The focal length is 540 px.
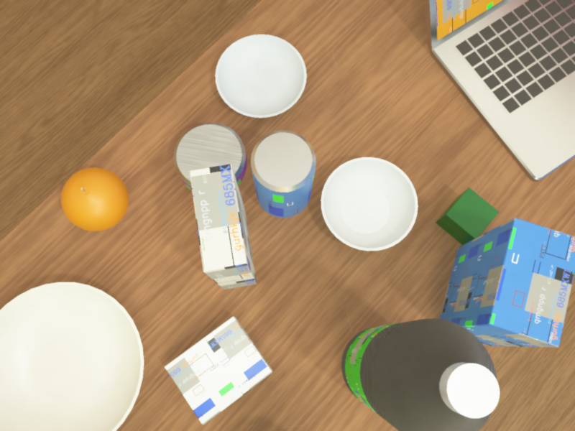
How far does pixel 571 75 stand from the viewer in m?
0.682

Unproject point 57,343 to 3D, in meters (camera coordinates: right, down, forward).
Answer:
(-0.261, 0.145, 0.611)

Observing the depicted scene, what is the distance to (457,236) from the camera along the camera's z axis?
2.078ft

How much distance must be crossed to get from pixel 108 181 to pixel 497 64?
500 millimetres

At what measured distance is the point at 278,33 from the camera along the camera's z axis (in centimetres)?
70.7

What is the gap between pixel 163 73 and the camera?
162.8 centimetres

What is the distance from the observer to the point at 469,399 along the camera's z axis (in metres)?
0.307

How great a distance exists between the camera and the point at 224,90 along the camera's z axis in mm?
671

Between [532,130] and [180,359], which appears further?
[532,130]

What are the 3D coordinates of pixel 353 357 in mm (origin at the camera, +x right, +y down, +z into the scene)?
(64, 136, 514)

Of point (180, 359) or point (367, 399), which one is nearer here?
point (367, 399)

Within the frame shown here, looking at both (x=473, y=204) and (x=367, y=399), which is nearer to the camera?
(x=367, y=399)

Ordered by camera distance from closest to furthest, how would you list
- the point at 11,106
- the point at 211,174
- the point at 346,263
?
the point at 211,174, the point at 346,263, the point at 11,106

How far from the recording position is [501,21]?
2.291 ft

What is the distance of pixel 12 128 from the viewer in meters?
1.585

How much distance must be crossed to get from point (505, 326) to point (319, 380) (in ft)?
0.752

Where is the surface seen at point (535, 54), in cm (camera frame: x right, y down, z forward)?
(31.8, -20.7, 68.8)

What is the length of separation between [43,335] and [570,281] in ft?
1.807

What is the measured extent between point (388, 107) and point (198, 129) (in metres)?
0.242

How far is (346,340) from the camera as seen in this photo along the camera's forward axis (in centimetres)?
61.7

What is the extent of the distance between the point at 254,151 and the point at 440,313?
28.7 centimetres

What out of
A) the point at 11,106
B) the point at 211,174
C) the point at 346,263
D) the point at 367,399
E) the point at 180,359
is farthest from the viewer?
the point at 11,106

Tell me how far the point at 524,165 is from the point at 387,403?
1.331ft
